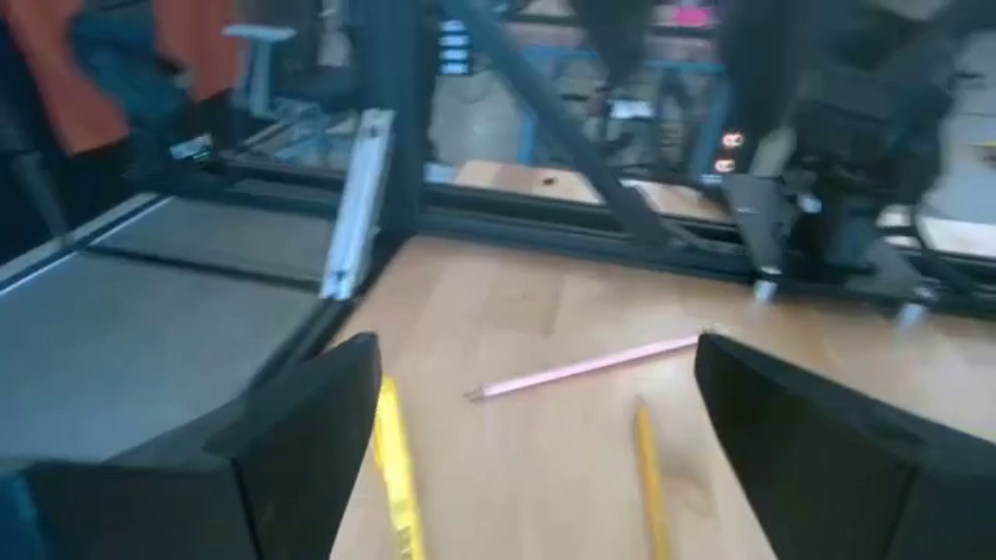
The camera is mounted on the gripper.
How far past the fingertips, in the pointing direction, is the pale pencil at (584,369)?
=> 18.6 cm from the fingertips.
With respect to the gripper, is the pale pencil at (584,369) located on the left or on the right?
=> right
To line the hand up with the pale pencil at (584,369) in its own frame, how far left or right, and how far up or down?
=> Shift 4.5 cm to the right and 11.2 cm down.
